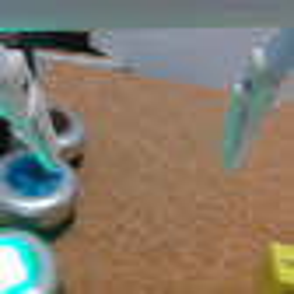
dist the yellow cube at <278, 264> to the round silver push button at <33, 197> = 18.5 cm
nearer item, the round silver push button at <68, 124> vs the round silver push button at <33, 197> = the round silver push button at <33, 197>
